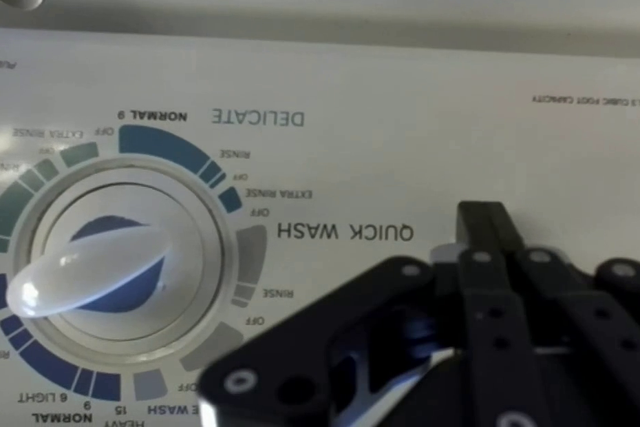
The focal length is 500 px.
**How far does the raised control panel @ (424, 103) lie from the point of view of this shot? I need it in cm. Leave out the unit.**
18.4

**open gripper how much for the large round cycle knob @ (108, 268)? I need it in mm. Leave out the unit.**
64

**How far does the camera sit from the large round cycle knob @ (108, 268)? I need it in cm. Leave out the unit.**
14.1

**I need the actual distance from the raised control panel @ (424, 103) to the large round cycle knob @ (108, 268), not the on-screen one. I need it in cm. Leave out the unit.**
11.4

